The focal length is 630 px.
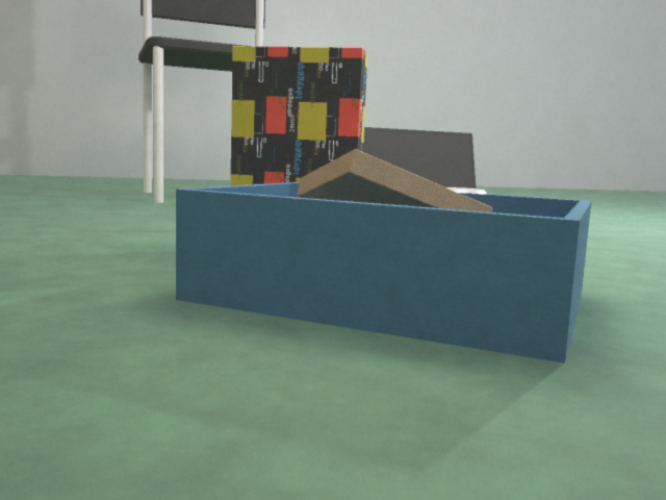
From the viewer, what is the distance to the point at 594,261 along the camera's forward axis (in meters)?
1.069

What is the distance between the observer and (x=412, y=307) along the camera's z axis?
57.3 centimetres

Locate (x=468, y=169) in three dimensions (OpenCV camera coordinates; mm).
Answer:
(295, -175, 1363)

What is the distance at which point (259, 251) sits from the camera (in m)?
0.631

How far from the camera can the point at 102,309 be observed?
629 mm

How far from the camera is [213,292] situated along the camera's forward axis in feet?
2.167

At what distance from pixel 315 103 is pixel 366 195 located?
28.5 cm

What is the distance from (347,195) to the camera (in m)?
0.714

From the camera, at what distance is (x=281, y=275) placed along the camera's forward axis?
2.049 ft

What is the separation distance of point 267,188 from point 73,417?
0.475 m

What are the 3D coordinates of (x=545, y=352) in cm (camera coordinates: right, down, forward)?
(18.0, 8.7, 52.9)

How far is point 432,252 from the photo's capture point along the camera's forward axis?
55.9 centimetres

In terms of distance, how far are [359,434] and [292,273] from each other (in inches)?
10.45

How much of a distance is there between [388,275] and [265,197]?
14.6 centimetres

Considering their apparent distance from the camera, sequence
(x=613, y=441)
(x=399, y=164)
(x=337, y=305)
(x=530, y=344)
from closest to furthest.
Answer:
(x=613, y=441) < (x=530, y=344) < (x=337, y=305) < (x=399, y=164)

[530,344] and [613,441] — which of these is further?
[530,344]

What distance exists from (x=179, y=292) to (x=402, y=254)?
0.257 m

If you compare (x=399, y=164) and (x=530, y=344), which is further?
(x=399, y=164)

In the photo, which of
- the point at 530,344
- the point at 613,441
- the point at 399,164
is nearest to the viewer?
the point at 613,441

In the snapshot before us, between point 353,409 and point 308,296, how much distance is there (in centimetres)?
21.6

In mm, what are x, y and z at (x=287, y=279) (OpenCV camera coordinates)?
(-45, 29, 622)

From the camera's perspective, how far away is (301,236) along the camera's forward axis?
61.0cm
